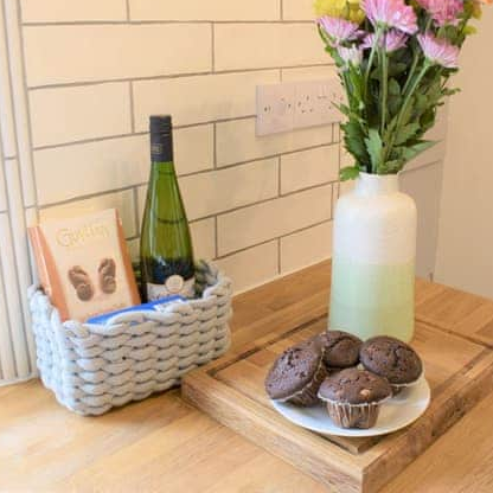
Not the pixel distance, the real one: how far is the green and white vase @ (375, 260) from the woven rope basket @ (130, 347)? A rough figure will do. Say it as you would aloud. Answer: Thirty-seven centimetres
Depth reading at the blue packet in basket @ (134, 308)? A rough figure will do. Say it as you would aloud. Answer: One hundred forty-six centimetres
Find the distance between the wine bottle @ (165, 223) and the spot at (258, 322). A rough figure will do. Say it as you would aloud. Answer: Twenty-five centimetres
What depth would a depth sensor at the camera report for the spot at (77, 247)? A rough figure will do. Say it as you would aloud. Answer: One hundred fifty centimetres
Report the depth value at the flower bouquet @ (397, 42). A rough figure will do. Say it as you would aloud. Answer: One hundred forty-two centimetres
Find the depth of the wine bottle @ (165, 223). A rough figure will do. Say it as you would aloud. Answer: One hundred fifty-seven centimetres
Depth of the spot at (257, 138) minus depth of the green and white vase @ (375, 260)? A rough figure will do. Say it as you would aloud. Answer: Twenty-four centimetres
